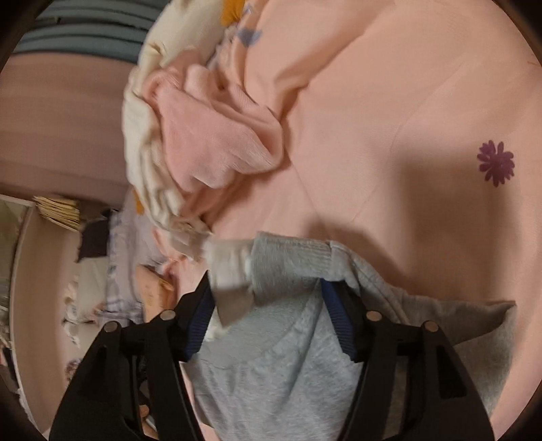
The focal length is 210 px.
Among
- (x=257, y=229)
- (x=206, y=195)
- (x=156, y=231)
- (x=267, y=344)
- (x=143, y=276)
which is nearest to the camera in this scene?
(x=267, y=344)

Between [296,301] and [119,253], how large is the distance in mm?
970

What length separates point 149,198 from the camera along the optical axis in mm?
201

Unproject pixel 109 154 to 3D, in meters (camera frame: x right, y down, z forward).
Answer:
(-0.983, -0.405, 0.921)

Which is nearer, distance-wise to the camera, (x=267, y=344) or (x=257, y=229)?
(x=267, y=344)

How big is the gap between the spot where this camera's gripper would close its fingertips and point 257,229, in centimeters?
10.3

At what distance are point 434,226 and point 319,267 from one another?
71 mm

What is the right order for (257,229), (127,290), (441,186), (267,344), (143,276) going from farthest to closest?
(127,290) → (143,276) → (257,229) → (267,344) → (441,186)

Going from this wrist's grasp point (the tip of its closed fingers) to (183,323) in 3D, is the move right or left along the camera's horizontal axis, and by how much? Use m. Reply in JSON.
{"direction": "left", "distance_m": 0.037}

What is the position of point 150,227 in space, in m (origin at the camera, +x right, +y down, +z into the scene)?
(-0.323, 0.014, 0.484)

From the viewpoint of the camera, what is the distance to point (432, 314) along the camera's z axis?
0.261 ft

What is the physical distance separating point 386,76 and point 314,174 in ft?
0.346

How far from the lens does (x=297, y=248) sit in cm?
10.5

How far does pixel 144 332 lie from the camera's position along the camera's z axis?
2.55 inches

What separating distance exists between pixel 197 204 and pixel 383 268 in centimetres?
22.8

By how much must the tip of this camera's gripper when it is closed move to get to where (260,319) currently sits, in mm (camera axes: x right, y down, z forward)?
(-10, 34, 10)

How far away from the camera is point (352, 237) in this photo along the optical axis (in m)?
0.135

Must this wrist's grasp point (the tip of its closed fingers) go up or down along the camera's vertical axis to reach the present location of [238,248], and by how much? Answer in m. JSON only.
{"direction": "up", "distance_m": 0.023}

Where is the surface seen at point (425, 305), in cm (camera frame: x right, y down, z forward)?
(8.3, 4.5, 8.3)

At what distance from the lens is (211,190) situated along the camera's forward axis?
0.807ft

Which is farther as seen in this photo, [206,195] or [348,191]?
[206,195]

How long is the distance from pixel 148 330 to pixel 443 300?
147mm

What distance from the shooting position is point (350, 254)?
103mm

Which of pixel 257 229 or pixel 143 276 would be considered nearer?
pixel 257 229

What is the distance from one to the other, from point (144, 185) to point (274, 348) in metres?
0.204

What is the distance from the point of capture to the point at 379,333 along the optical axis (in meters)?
0.063

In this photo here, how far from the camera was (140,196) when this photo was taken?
21.8 centimetres
